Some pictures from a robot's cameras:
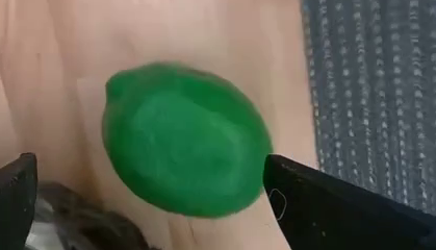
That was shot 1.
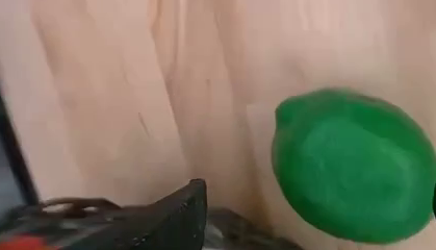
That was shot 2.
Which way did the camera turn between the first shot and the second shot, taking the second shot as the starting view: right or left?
right
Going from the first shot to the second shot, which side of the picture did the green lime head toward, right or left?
right
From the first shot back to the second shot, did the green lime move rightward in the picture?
yes
